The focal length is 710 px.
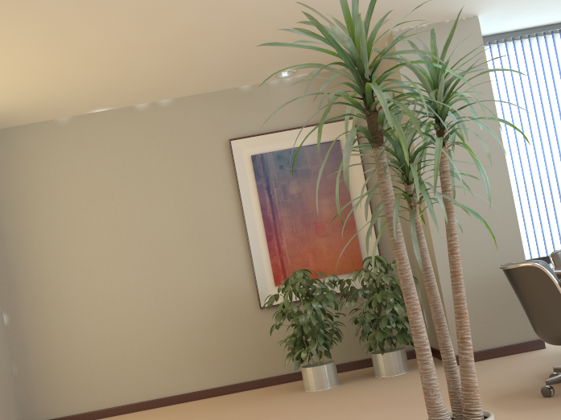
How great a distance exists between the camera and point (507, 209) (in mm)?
6316

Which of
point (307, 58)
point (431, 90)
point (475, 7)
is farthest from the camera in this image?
point (307, 58)

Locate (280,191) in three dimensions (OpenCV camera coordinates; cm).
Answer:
(0, -19, 720)

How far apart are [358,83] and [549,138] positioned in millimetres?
5278

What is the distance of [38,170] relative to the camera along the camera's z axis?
723cm

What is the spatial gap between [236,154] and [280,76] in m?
0.88

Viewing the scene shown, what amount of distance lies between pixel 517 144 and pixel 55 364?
5.15 meters

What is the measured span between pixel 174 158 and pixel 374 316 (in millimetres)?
2624

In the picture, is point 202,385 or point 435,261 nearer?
point 435,261

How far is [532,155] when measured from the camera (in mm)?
7150

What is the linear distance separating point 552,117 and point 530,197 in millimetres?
868

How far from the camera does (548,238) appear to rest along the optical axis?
23.2 feet

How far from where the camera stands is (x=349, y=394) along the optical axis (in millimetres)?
5699

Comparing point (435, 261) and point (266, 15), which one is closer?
point (266, 15)

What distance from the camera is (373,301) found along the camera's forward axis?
6183 mm

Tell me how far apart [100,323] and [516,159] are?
4486mm

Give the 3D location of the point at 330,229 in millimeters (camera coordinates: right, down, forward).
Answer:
(505, 202, 7167)

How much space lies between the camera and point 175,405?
6.95 meters

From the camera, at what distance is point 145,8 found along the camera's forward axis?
5.05 m

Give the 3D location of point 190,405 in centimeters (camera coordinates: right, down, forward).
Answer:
(-87, 189, 676)

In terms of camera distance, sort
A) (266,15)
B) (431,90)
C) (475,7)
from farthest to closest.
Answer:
1. (475,7)
2. (266,15)
3. (431,90)

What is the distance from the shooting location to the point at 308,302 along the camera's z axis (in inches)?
241
